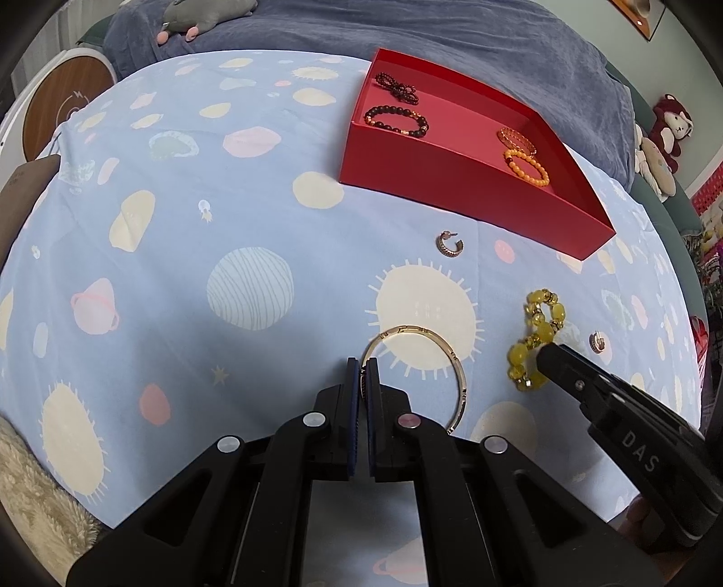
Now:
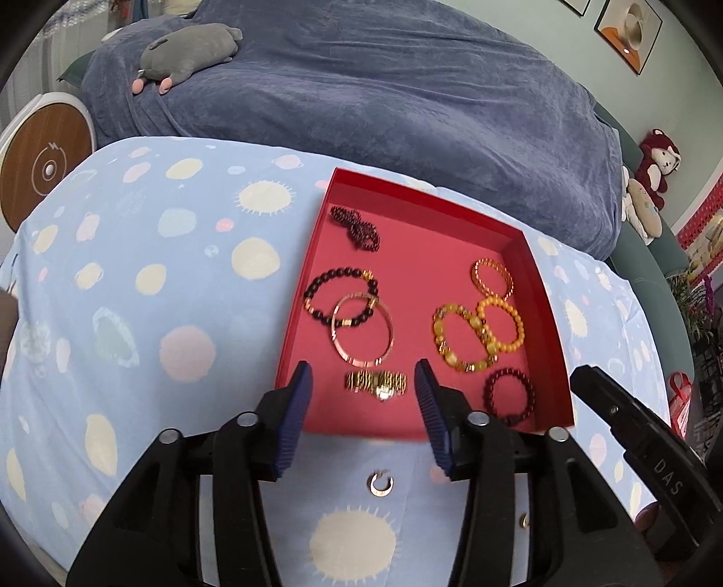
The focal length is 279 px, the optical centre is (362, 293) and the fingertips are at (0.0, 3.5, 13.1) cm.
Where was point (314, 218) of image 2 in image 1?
[361, 81]
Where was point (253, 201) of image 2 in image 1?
[305, 74]
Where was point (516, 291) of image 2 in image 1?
[538, 153]
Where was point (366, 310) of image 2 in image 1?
[420, 130]
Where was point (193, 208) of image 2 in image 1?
[251, 78]
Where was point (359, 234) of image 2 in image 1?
[402, 91]
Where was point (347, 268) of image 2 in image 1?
[398, 107]
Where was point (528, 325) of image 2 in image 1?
[552, 174]
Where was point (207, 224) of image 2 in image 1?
[266, 82]
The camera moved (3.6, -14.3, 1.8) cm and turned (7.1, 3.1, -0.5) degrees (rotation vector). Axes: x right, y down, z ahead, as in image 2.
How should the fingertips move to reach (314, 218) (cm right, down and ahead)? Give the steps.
Match in image 1: (361, 81)
Lens distortion: too large to triangulate
Depth ≈ 28.7 cm
Right of the camera ≈ -5.1 cm
Down from the camera ≈ -8.0 cm
From the fingertips = (right, down, depth) - fingertips = (-5.1, -8.0, 28.7) - (0.0, 3.5, 13.1) = (-5.1, -11.5, 15.6) cm
Would the fingertips close on that exact spot? no
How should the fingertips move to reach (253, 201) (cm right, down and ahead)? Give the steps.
Match in image 1: (305, 74)
Lens distortion: too large to triangulate
Depth ≈ 28.0 cm
Right of the camera ≈ -12.1 cm
Down from the camera ≈ -10.2 cm
From the fingertips = (right, down, depth) - fingertips = (-12.1, -10.2, 28.0) - (0.0, 3.5, 13.1) = (-12.1, -13.7, 14.9) cm
Would the fingertips close on that exact spot? no
